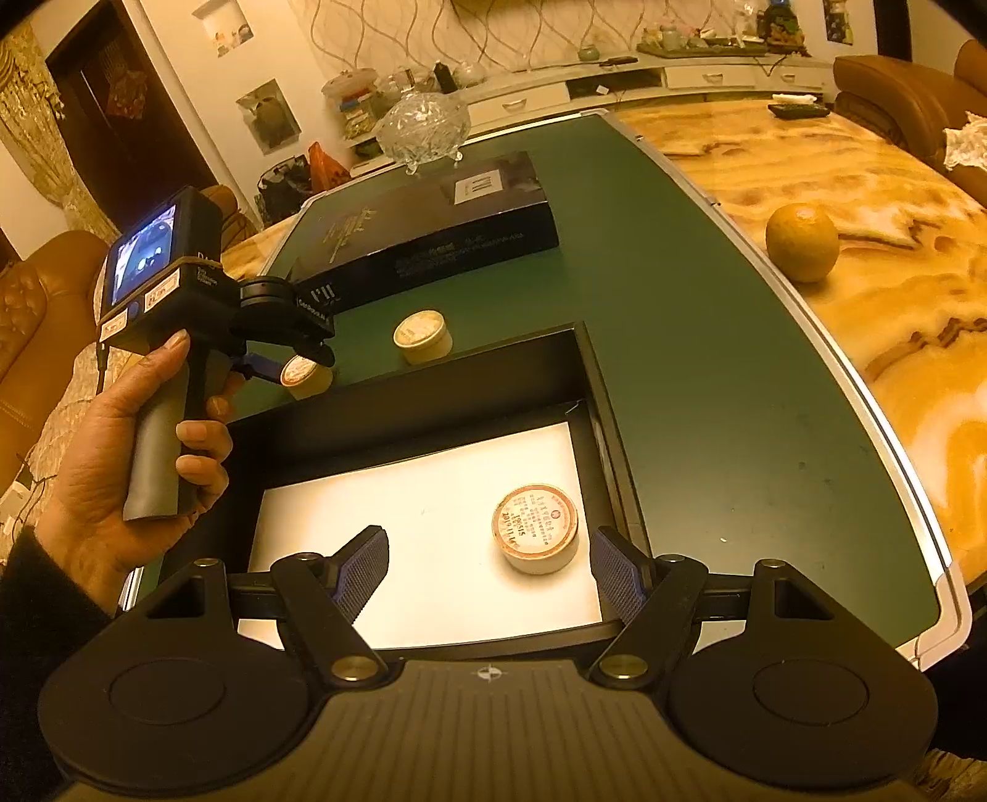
[request] So how far away from us is the tin in this picture? I need it in inches. Return JSON.
[reply] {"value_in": 13.6}
[request] Quick one: is the printed lid under 2 inches wide? Return JSON.
[reply] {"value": true}
[request] How long would a straight line from the printed lid at pixel (535, 527) to the tin at pixel (303, 375) be? I need it in inches. Return JSON.
[reply] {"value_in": 9.2}
[request] How far from the camera would you say the orange round fruit is? I need it in inches. Return JSON.
[reply] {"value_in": 10.6}
[request] What is the distance between the camera and the printed lid? I need it in inches. Return JSON.
[reply] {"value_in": 8.3}
